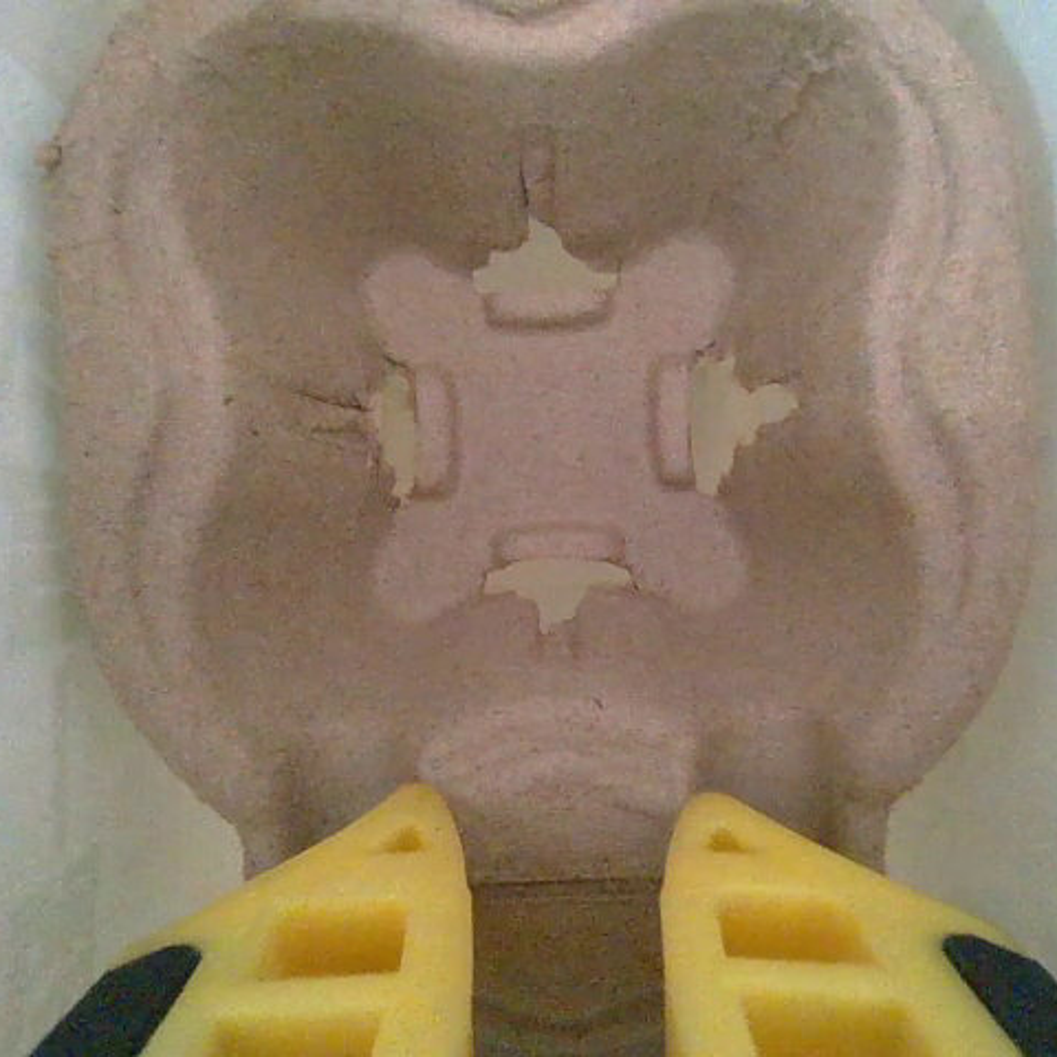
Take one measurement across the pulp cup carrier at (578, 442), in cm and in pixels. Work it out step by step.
Actual size ≈ 9.9 cm
Endpoints: (64, 442), (1033, 442)
Apparent size = 1033 - 64 = 969 px
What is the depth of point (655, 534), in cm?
12.2
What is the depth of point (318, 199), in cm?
10.8
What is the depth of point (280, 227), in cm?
10.6
